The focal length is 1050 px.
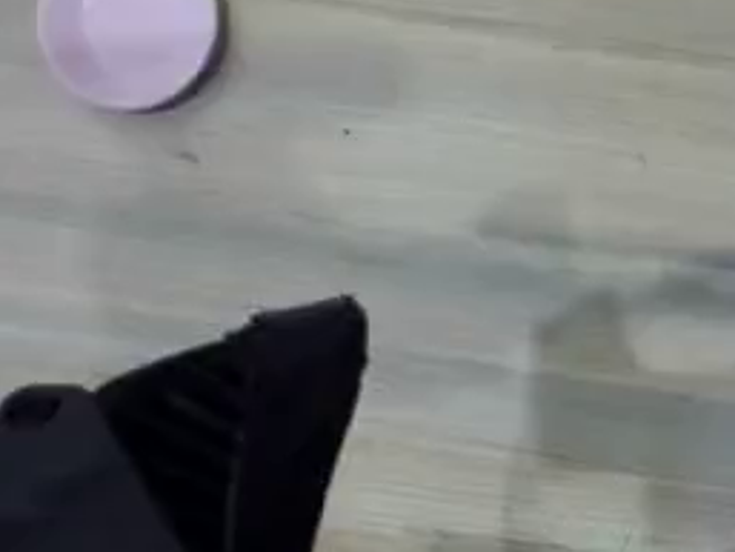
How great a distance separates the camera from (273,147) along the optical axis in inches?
19.23

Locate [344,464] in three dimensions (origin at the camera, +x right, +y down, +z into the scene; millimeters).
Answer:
(-9, 84, 481)

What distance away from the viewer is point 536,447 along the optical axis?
46.3 centimetres

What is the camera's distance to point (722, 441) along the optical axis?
0.443m

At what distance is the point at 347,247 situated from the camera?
0.481 meters

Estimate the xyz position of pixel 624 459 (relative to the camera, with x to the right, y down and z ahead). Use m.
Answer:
(0.113, 0.082, 0.453)

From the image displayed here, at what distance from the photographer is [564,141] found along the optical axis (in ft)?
1.500

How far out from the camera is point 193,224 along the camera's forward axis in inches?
19.58

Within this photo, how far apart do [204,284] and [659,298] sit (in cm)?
20.4

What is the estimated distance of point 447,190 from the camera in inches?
18.50

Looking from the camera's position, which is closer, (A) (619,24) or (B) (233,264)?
(A) (619,24)

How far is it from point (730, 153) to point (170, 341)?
26.5 cm

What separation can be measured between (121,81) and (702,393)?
0.960 feet

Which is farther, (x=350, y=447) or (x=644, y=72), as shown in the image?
(x=350, y=447)

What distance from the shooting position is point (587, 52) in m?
0.454

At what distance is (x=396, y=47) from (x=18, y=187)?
0.182 metres

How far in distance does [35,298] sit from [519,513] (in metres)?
0.238

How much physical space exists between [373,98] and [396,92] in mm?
11

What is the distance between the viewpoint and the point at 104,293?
1.665 feet

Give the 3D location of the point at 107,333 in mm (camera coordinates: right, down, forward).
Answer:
(-113, 25, 507)
